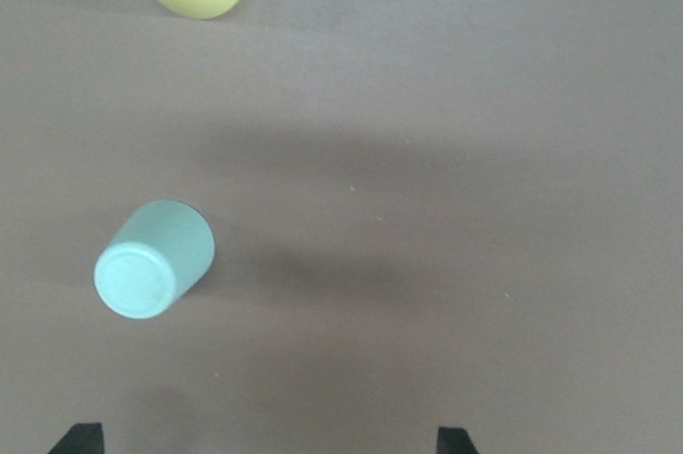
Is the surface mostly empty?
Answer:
Yes, mostly empty.
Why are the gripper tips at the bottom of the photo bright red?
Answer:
The gripper tips are actually black, not red.
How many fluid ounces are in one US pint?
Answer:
16 fluid ounces
The mint cup @ (152,259): how far in front of the fingers, along the direction the hand points (inches)? Return JSON.
Answer:
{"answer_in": 8.3}
Relative to the TCP, is the mint cup @ (152,259) off to the right? Return JSON.
Answer:
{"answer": false}
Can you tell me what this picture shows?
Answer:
A light teal cup-shaped object lies on a plain grey-brown surface, with part of a yellow-green object at the top edge and two dark gripper tips at the bottom.
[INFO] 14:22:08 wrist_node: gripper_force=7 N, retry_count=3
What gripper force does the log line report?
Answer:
The log line reports a gripper force of 7 N.
